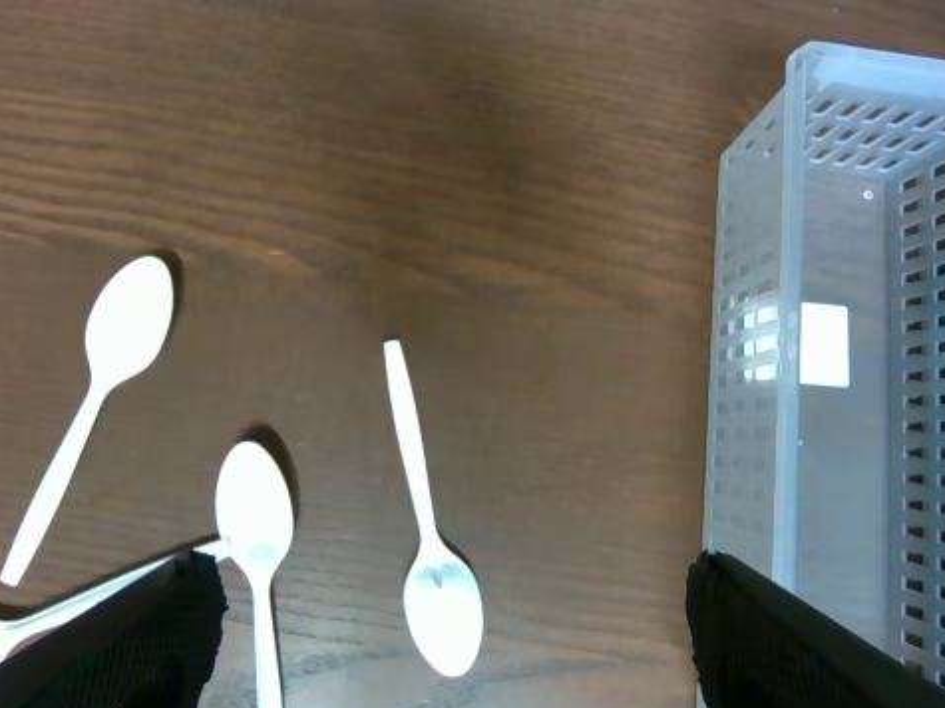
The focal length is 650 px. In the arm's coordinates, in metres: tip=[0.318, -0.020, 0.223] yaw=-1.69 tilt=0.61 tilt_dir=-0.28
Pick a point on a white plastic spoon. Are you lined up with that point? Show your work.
White plastic spoon: at (251, 494)
Where the gripper would land, going straight down: (395, 494)
Offset right in the image ≈ -0.070 m
Offset up in the image ≈ 0.001 m
Image right, in the arm's axes = (cos(yaw), sin(yaw)) = (cos(-1.69), sin(-1.69)) = (-0.119, -0.993)
Image up, in the arm's axes = (-sin(yaw), cos(yaw)) = (0.993, -0.119)
Move = offset right × image right + offset up × image up = -0.070 × (-0.119, -0.993) + 0.001 × (0.993, -0.119) = (0.009, 0.069) m
Target = tip + move = (0.318, -0.020) + (0.009, 0.069) = (0.327, 0.049) m
Length of the move = √(0.009² + 0.069²) = 0.070 m
Lined up (within 0.02 m)? 0.070 ≥ 0.02, so no
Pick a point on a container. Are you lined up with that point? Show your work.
Container: at (892, 456)
Where the gripper would land, going straight down: (395, 494)
Offset right in the image ≈ 0.269 m
Offset up in the image ≈ 0.020 m
Image right, in the arm's axes = (cos(yaw), sin(yaw)) = (cos(-1.69), sin(-1.69)) = (-0.119, -0.993)
Image up, in the arm's axes = (-sin(yaw), cos(yaw)) = (0.993, -0.119)
Move = offset right × image right + offset up × image up = 0.269 × (-0.119, -0.993) + 0.020 × (0.993, -0.119) = (-0.012, -0.269) m
Target = tip + move = (0.318, -0.020) + (-0.012, -0.269) = (0.306, -0.289) m
Length of the move = √((-0.012)² + (-0.269)²) = 0.269 m
Lined up (within 0.02 m)? 0.269 ≥ 0.02, so no
